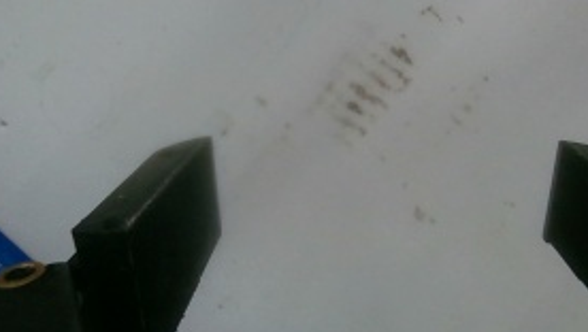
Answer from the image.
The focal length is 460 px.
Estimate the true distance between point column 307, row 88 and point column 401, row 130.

67 millimetres

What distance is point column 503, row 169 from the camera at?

287 millimetres

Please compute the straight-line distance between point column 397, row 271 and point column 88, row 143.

220 millimetres

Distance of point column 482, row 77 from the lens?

285 millimetres

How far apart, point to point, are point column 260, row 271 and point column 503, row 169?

172 millimetres

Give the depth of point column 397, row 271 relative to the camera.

300 millimetres

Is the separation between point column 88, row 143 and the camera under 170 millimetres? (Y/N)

N

